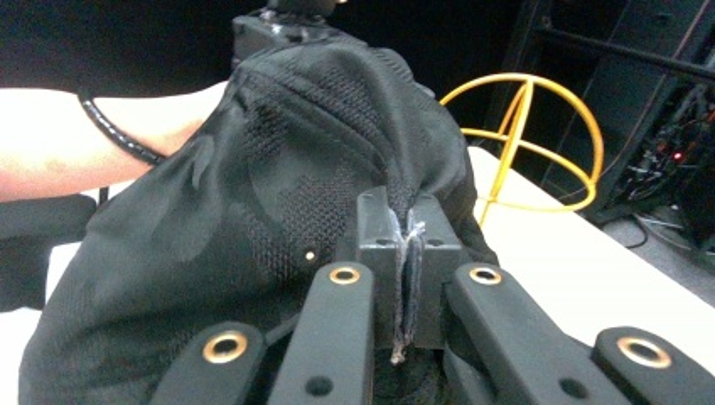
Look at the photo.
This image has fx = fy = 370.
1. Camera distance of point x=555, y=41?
135.7 centimetres
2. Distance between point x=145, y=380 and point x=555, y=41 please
162.2 centimetres
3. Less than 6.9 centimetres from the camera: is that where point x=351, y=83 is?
no
